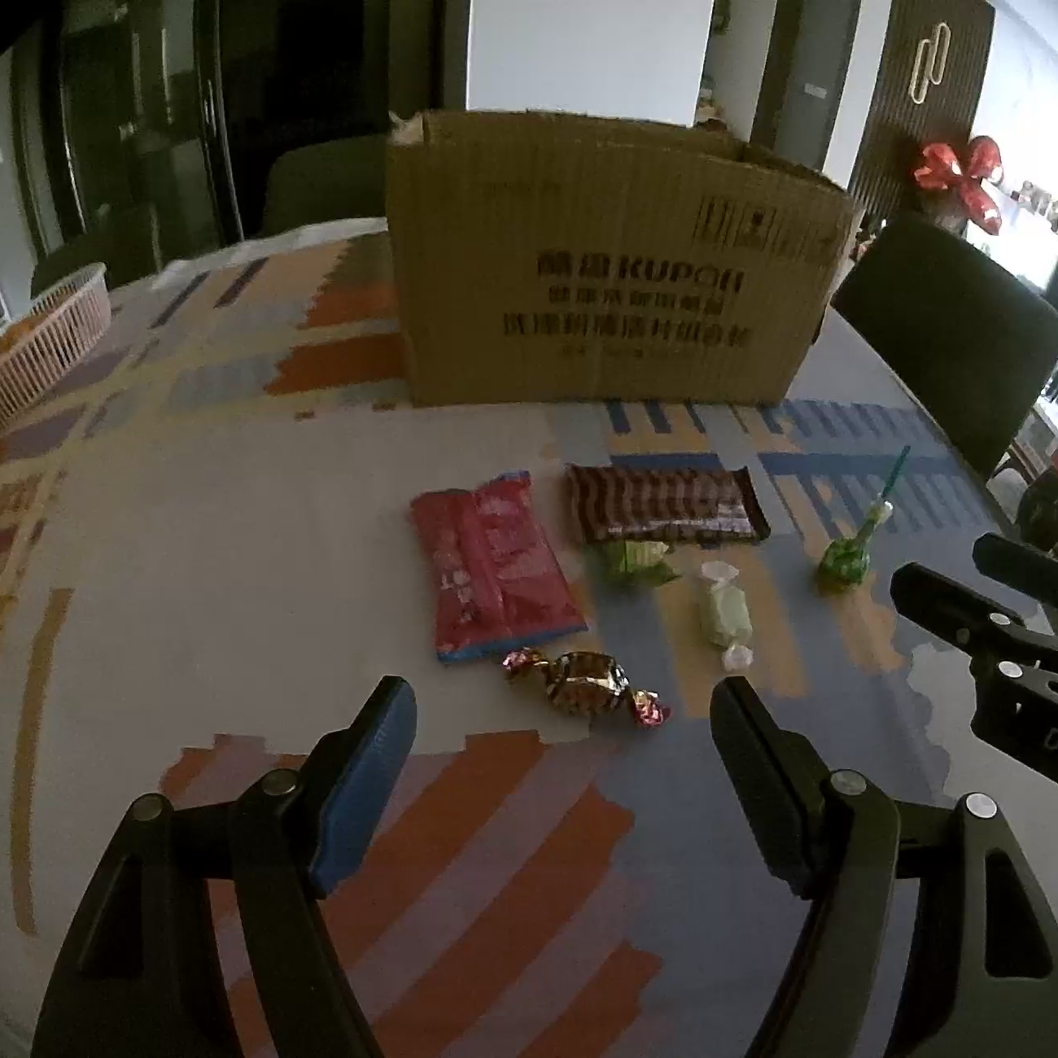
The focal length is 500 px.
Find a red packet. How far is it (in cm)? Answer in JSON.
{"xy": [492, 574], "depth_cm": 19.1}
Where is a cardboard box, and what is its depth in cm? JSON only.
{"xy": [609, 268], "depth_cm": 20.7}
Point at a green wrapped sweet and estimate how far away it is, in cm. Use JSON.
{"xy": [635, 561], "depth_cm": 19.3}
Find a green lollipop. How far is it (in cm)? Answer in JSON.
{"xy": [850, 553], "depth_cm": 20.2}
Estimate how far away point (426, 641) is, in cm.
18.8
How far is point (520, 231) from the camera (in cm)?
18.7
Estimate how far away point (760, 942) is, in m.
0.126
